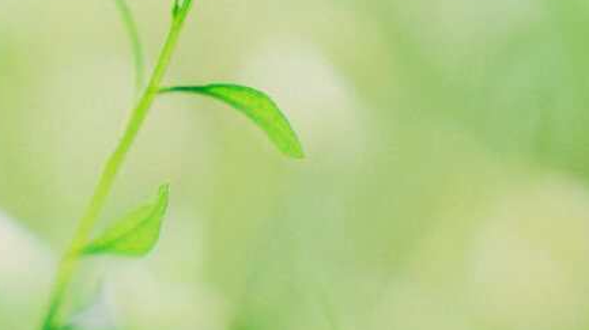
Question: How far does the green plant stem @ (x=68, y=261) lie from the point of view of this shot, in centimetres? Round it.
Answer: About 23 centimetres from the camera.

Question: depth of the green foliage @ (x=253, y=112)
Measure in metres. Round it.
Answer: Estimated at 0.22 metres.

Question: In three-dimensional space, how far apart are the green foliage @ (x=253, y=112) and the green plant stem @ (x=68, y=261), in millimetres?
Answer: About 32 millimetres apart.

